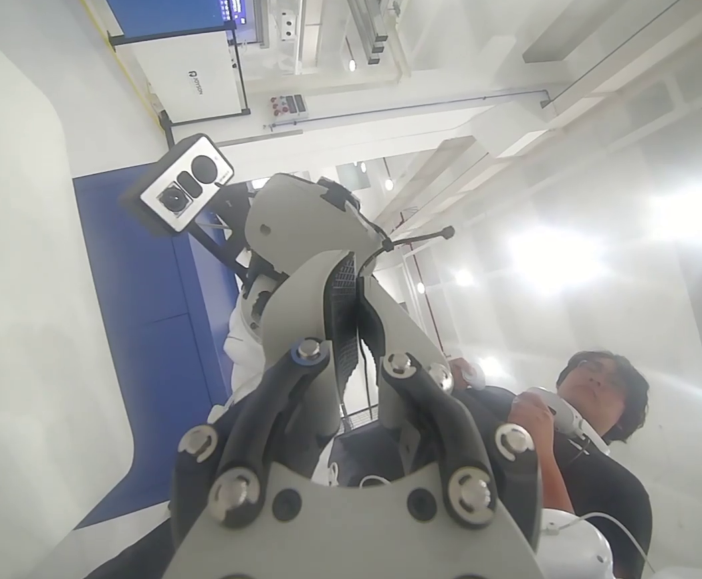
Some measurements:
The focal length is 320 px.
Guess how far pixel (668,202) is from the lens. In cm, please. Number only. 472
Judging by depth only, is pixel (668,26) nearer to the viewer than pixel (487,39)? Yes
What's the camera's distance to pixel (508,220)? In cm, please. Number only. 701
